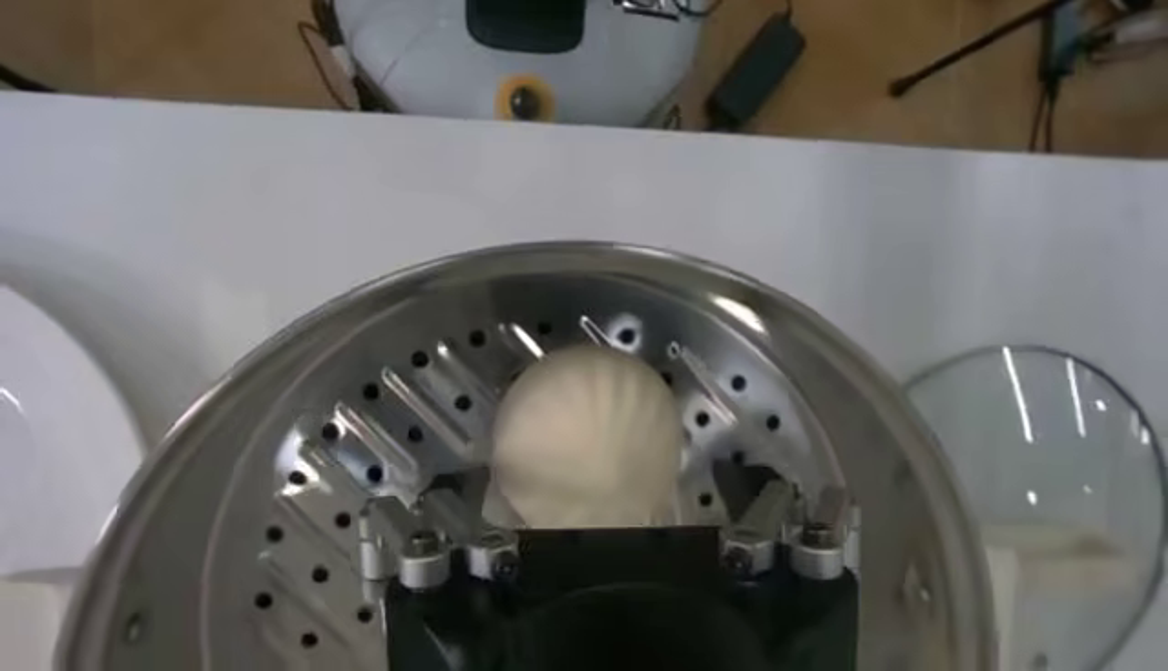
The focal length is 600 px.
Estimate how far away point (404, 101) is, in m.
0.867
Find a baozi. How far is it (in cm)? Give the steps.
Pixel: (588, 438)
Edges: (493, 435), (683, 435)
Apparent span = 683 - 493 = 190 px
Real span ≈ 7.1 cm
Depth = focal length * real span / apparent span = 600 * 7.1 / 190 = 22.4 cm
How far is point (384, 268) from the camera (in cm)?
38.4
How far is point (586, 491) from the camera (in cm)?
20.6
